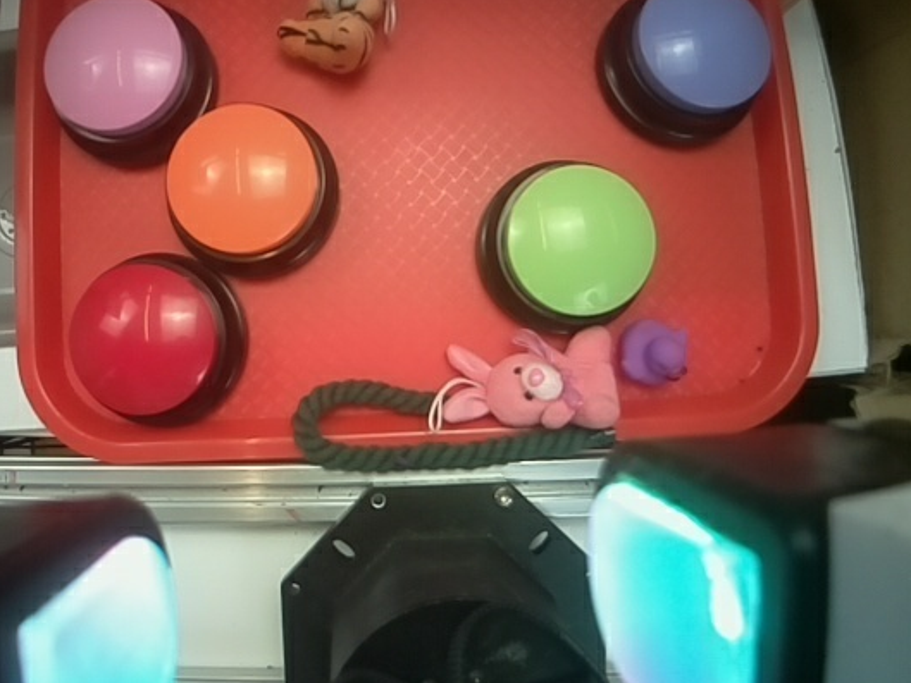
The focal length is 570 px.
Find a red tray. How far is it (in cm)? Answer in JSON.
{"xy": [419, 133], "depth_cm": 29.4}
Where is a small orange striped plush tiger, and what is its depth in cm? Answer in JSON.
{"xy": [338, 24], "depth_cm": 26.6}
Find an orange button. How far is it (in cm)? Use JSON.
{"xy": [247, 181], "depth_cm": 26.1}
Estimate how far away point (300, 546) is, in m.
0.285
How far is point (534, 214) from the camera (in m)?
0.261
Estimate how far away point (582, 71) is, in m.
0.297
